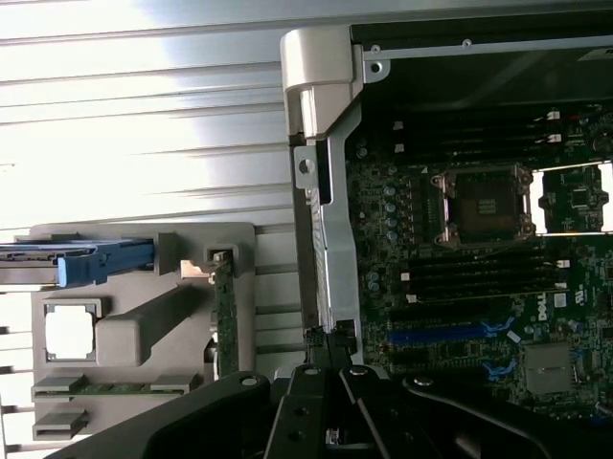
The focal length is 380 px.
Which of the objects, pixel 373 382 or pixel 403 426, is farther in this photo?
pixel 373 382

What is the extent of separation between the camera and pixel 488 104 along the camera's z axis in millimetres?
341

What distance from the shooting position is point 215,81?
14.36 inches

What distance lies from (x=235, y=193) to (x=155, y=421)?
0.984ft

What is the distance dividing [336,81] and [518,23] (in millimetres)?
106

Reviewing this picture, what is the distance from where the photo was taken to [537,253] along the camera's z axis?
35.3cm

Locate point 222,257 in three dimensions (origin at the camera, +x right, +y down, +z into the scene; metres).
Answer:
(-0.070, 0.020, 0.317)

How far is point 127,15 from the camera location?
1.187 ft

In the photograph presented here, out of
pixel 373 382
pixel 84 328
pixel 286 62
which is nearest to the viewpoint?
pixel 373 382

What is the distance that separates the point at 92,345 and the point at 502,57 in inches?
15.77

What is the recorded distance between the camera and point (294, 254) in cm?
37.1

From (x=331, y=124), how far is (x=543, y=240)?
26.6 cm

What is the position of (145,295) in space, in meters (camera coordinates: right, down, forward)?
(-0.156, 0.060, 0.366)

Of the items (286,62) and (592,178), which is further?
(592,178)

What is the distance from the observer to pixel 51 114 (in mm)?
367

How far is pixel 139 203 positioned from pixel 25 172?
0.12 meters

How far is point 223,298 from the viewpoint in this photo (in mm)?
304

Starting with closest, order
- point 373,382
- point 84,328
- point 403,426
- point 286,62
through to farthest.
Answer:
point 403,426, point 373,382, point 286,62, point 84,328

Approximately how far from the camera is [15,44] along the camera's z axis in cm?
36.4

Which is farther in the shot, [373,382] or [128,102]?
[128,102]

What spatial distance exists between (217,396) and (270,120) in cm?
31.3

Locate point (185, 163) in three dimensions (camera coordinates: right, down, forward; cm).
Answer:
(-11.8, -7.0, 36.8)

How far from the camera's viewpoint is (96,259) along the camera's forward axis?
23.2 cm
